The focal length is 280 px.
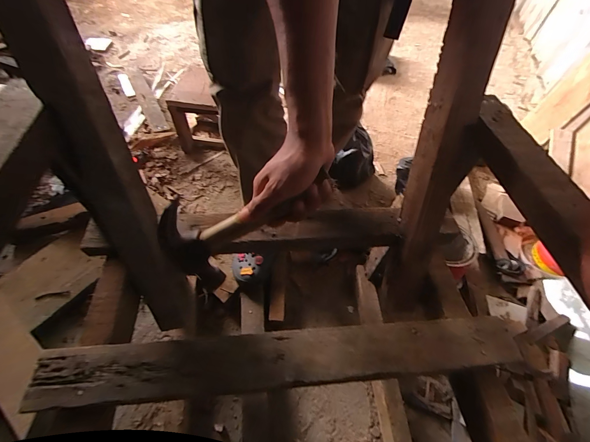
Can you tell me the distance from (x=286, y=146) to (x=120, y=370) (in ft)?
1.023

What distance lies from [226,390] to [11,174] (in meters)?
0.286

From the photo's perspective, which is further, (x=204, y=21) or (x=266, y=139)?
(x=266, y=139)

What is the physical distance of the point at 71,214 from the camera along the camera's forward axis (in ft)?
2.422

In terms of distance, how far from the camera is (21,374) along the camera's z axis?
63.8 cm

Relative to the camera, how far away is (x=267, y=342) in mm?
338

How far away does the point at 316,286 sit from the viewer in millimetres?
767

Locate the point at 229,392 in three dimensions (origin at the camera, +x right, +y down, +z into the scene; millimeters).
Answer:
(-69, 182, 296)

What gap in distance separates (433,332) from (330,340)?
13.7cm

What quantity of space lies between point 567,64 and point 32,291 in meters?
2.325

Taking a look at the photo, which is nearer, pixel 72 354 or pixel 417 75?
pixel 72 354

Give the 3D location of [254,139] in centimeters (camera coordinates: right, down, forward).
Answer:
(-7.2, -14.6, 49.8)

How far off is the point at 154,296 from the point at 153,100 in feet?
3.529

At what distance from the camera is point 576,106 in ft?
3.296

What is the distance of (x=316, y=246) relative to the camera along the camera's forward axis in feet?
2.707

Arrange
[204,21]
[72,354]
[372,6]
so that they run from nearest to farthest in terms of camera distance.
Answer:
[72,354]
[204,21]
[372,6]

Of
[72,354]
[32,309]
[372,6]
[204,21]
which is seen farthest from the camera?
[32,309]

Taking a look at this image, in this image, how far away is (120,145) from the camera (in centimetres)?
33.3

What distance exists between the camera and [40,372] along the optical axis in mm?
306

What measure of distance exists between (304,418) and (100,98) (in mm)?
678

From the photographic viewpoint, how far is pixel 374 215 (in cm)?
47.4

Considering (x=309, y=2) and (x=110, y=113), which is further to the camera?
(x=110, y=113)

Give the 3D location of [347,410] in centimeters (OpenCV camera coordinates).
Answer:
(11.6, 41.7, 61.5)
